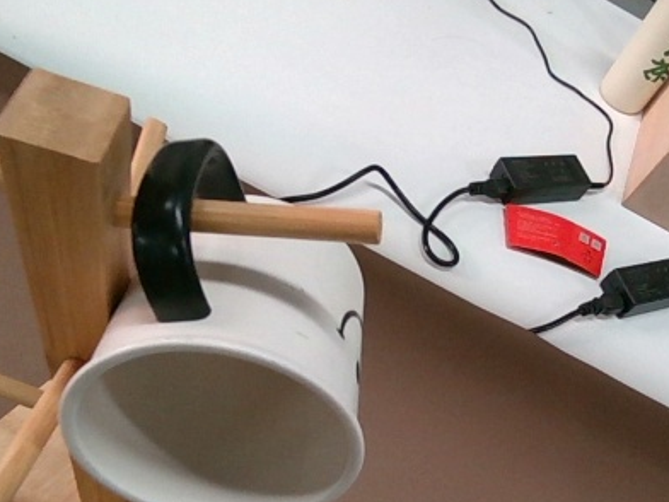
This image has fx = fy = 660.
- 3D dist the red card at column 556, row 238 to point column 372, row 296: 22.4 cm
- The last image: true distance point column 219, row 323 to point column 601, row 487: 45.4 cm
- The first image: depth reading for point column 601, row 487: 52.3 cm
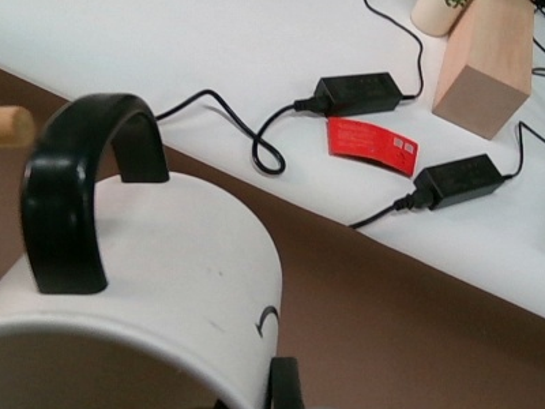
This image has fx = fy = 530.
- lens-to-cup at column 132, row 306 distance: 12.2 cm
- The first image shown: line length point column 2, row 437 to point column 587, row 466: 44.2 cm
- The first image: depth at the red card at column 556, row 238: 67.7 cm
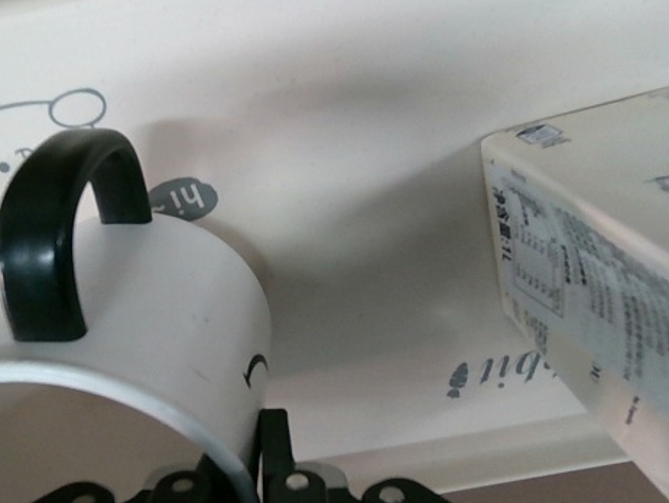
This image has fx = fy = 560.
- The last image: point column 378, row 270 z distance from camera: 21.0 cm
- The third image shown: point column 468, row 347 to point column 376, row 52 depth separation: 4.9 cm
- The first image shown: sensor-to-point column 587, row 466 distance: 53.2 cm
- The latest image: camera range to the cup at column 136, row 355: 11.7 cm
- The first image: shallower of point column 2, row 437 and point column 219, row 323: Point column 219, row 323
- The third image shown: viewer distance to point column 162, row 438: 20.5 cm
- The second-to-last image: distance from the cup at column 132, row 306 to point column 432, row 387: 43.2 cm
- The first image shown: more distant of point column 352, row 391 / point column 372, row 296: Point column 372, row 296
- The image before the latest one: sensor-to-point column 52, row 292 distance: 12.1 cm
